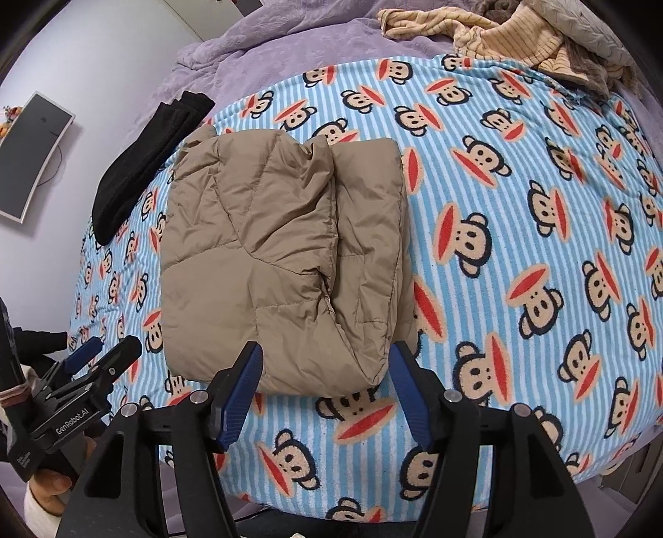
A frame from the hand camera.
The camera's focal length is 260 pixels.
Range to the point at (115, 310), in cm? 47.7
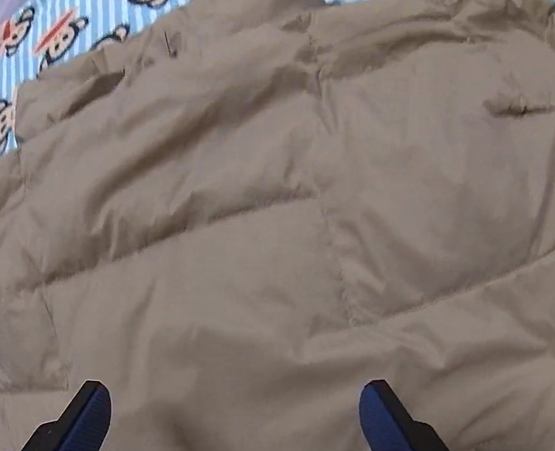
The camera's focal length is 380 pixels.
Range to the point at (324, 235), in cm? 16.1
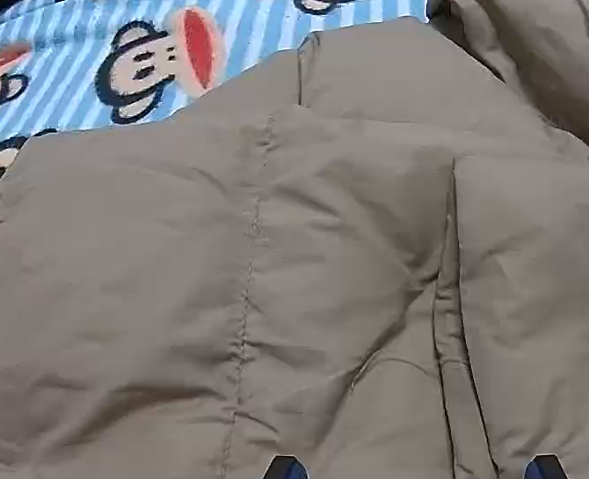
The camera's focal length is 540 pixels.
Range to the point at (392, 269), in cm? 15.0
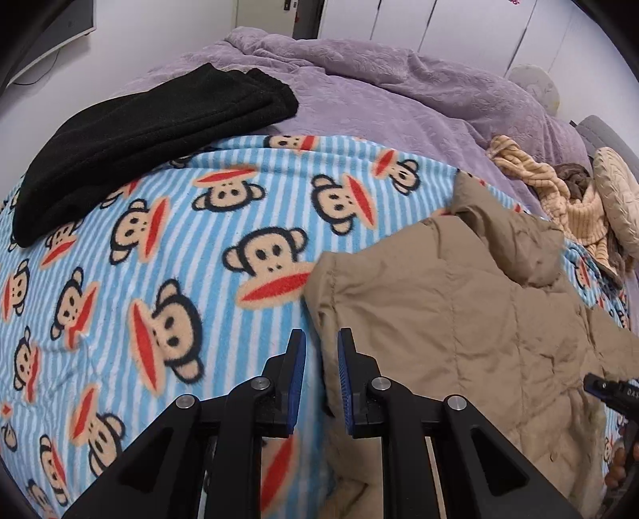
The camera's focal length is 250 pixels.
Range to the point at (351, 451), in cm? 12.1
